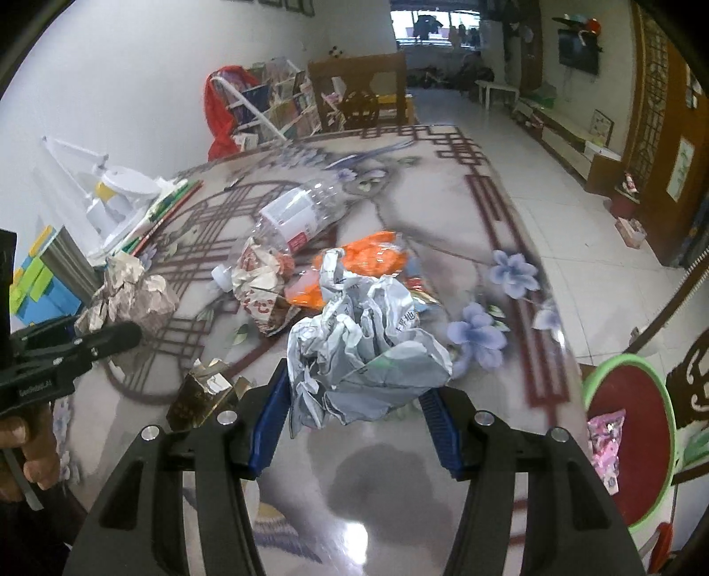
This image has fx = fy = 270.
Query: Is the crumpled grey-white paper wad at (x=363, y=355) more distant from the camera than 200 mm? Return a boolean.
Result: False
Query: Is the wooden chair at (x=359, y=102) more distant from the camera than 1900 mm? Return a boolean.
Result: False
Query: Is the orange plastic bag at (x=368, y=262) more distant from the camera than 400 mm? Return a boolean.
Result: False
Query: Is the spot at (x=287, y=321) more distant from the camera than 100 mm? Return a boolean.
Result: True
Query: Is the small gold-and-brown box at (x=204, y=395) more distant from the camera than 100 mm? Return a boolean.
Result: True
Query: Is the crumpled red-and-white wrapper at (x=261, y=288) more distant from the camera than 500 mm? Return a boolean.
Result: False
